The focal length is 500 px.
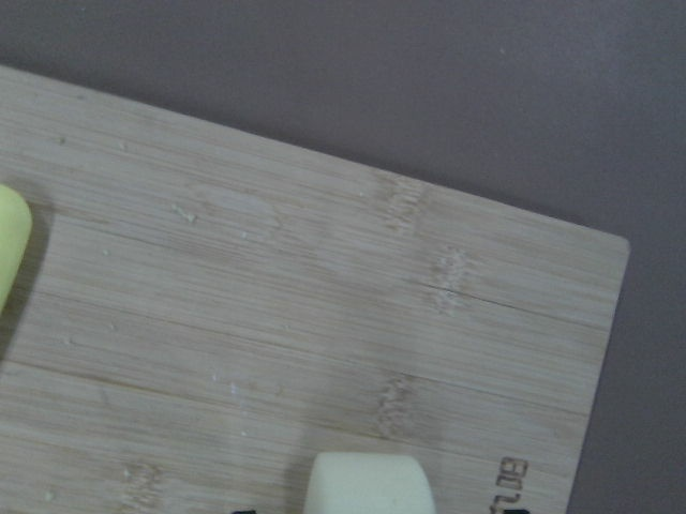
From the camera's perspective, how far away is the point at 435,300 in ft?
0.55

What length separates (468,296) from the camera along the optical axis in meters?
0.17

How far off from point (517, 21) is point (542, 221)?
7.6 centimetres

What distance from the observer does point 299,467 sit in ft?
0.53

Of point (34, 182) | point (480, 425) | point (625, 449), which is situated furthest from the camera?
point (625, 449)

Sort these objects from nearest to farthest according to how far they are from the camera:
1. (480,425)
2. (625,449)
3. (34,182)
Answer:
(34,182) → (480,425) → (625,449)

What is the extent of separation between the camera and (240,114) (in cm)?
17.2

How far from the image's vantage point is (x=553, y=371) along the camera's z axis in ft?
0.57

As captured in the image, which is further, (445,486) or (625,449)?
(625,449)

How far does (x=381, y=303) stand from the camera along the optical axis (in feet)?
0.54

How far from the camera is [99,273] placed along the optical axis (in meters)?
0.15

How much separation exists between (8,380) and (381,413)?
11.5cm

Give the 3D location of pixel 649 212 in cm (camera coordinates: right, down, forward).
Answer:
(11.8, -1.8, 19.3)

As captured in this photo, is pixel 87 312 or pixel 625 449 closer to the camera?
pixel 87 312

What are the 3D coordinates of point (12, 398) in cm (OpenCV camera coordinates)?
(-9.9, 4.2, 14.9)

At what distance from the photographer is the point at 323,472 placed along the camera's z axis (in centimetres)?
13.8

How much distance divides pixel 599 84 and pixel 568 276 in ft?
0.25

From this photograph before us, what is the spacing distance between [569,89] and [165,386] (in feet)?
0.58

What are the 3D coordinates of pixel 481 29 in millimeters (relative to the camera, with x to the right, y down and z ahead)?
(51, -85, 183)

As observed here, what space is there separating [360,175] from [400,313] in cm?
4.7

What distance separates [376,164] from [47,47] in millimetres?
116

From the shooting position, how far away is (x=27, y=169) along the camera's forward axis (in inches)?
5.85

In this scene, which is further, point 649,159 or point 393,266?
point 649,159
